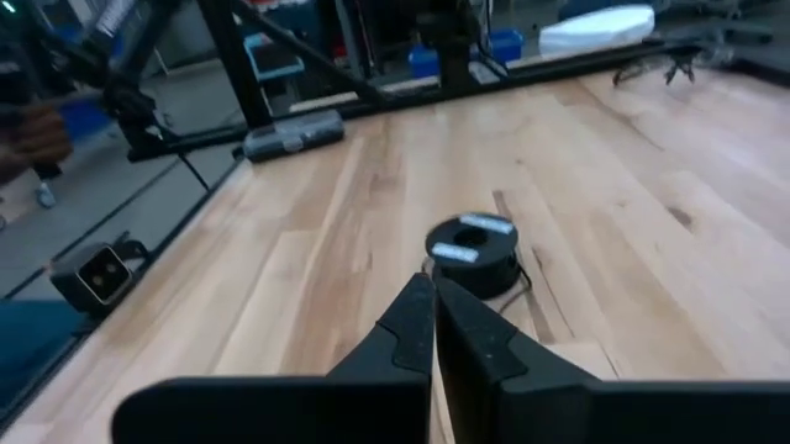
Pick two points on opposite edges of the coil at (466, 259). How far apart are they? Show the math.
Actual span ≈ 5.7 cm
Endpoints: (434, 267), (515, 247)
Span in pixels = √((515 − 434)² + (267 − 247)²) = 83 px
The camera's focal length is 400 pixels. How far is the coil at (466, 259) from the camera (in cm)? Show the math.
Depth = focal length × actual span ÷ span in pixels = 400 × 5.7 ÷ 83 = 27.5 cm
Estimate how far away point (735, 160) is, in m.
0.361
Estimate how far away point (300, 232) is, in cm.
41.6
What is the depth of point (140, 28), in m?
0.649
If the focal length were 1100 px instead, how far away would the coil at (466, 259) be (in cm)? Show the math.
Depth = focal length × actual span ÷ span in pixels = 1100 × 5.7 ÷ 83 = 75.5 cm
